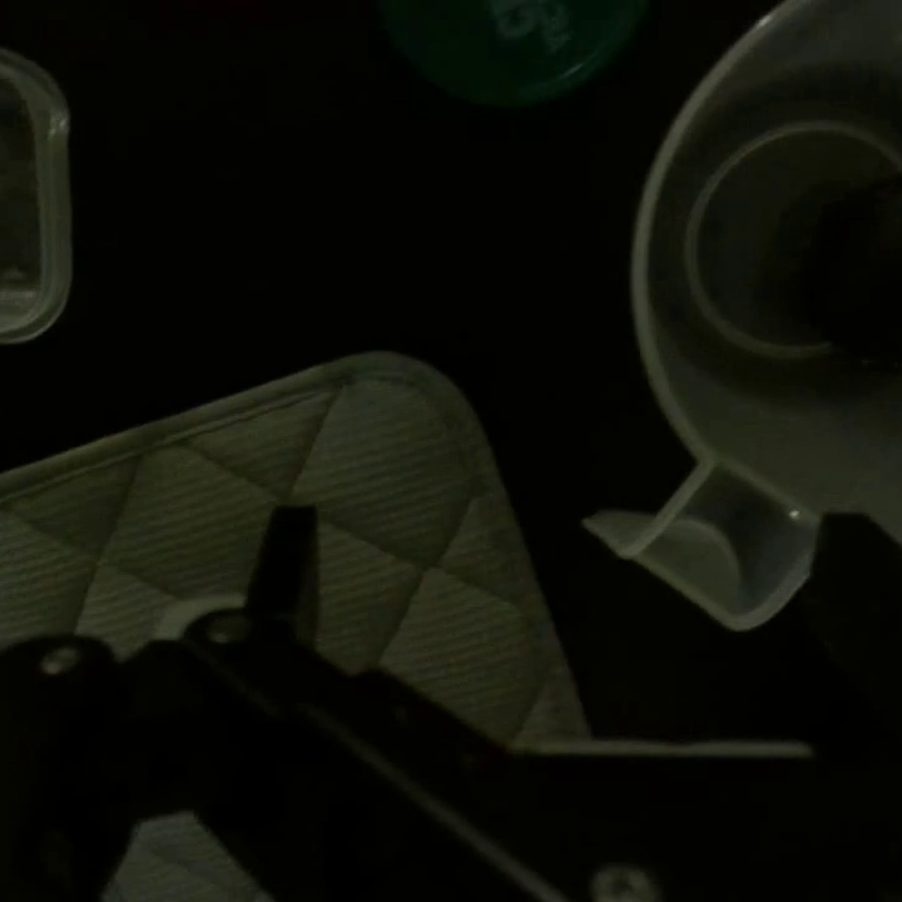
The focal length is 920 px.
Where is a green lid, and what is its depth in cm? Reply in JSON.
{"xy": [508, 51], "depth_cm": 28.4}
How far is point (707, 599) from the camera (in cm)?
21.9
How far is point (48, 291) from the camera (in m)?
0.313
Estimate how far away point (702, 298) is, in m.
0.294
